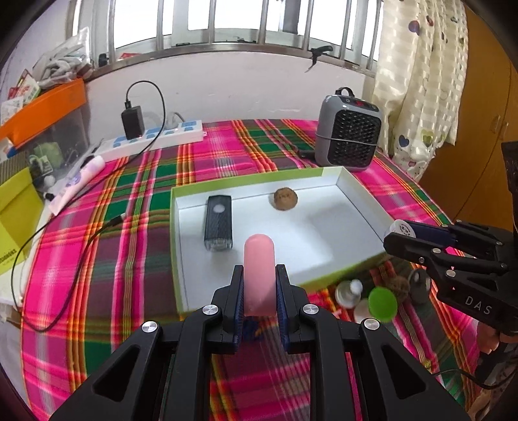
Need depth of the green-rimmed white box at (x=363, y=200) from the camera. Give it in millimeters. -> 242 millimeters.
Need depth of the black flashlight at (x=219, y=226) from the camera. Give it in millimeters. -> 192 millimeters.
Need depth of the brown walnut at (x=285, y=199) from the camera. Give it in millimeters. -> 231 millimeters.
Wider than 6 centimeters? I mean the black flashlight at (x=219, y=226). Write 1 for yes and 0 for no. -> 0
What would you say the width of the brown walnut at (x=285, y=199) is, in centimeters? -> 3.0 centimeters.
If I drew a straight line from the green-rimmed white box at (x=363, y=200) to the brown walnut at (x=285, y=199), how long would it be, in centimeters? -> 11.0 centimeters.
